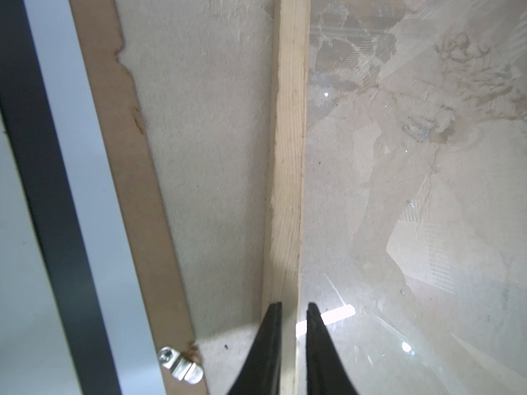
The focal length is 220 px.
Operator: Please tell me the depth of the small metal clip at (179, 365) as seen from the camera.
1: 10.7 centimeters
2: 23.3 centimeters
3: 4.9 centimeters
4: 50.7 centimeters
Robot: 1
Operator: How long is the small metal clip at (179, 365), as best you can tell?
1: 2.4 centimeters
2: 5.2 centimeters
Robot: 1
